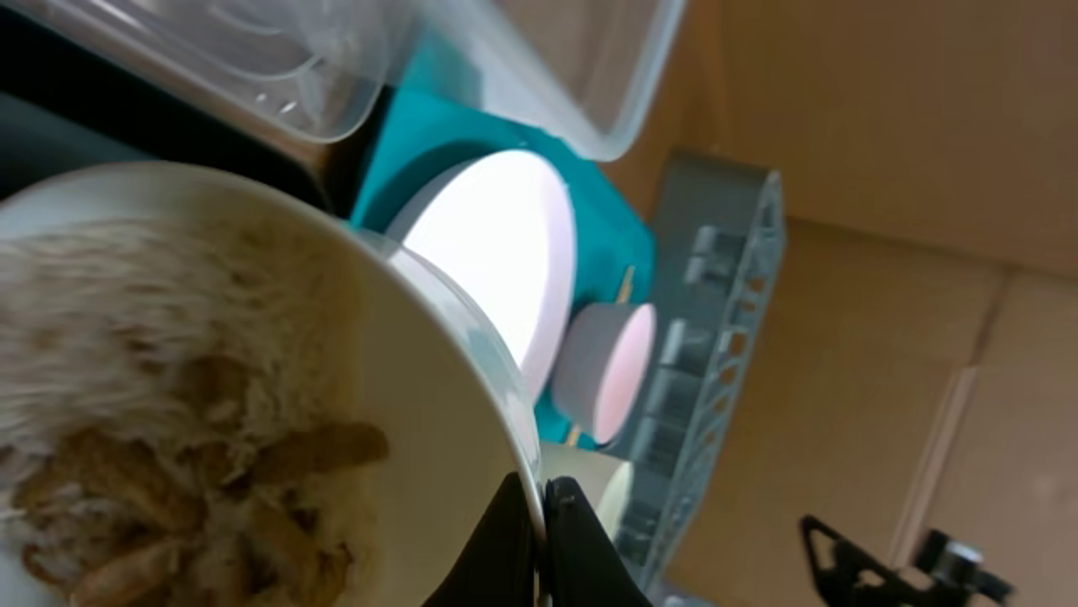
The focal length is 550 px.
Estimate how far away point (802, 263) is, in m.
1.086
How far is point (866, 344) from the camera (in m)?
1.024
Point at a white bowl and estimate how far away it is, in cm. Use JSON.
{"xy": [603, 354], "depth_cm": 40.0}
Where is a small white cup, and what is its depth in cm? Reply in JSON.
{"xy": [600, 471], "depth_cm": 35.5}
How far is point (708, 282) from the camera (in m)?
0.541
